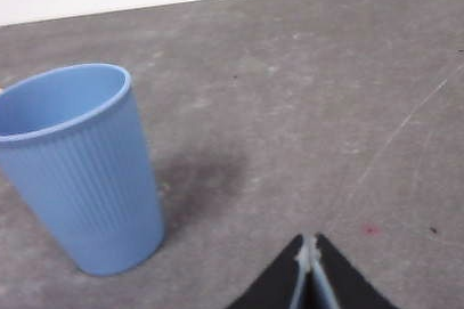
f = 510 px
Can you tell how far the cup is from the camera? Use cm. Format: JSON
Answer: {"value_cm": 24.6}
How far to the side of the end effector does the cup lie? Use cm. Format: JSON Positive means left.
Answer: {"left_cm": 11.8}
